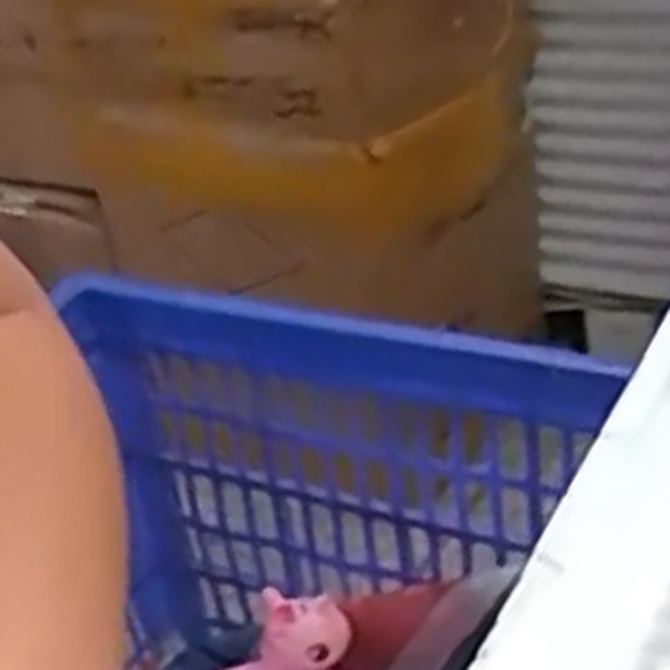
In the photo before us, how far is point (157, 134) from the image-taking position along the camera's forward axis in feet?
4.817

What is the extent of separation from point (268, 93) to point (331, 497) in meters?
0.434

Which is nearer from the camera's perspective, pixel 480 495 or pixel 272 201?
pixel 480 495

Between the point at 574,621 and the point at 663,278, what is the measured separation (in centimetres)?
145.7

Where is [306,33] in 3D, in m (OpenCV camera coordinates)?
(-0.025, -0.283, 1.326)

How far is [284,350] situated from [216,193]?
359 mm

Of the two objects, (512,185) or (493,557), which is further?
(512,185)

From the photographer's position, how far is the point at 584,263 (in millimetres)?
1779

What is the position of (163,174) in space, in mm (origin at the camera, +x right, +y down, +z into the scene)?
(-177, -166, 1473)

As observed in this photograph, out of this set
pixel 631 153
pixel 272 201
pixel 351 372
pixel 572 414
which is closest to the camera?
pixel 572 414

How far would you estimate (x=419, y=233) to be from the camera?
4.726ft

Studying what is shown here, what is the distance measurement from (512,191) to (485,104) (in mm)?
161

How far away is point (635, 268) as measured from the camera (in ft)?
5.688

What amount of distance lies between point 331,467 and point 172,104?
18.77 inches

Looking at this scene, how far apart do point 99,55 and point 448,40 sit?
38.6 centimetres

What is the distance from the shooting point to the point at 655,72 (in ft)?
5.181

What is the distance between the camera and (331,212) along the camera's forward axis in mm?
1384

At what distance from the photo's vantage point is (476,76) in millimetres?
1316

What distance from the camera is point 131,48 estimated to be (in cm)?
146.7

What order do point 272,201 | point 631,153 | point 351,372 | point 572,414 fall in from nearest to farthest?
1. point 572,414
2. point 351,372
3. point 272,201
4. point 631,153

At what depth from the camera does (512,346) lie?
100.7cm

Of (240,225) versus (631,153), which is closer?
(240,225)

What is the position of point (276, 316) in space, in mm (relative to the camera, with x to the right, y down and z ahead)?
(-46, -15, 1124)
